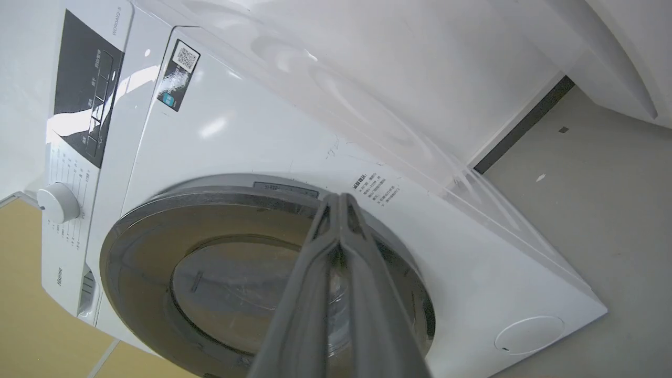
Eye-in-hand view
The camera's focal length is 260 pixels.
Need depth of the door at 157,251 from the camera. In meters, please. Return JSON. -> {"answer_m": 0.338}
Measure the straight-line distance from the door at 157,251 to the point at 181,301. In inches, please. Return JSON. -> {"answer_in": 5.6}
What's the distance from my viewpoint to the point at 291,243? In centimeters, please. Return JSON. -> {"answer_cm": 31.5}
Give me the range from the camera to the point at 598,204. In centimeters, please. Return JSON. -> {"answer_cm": 50.1}
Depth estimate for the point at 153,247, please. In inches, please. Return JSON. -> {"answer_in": 13.0}
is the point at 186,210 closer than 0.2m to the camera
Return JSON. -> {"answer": false}
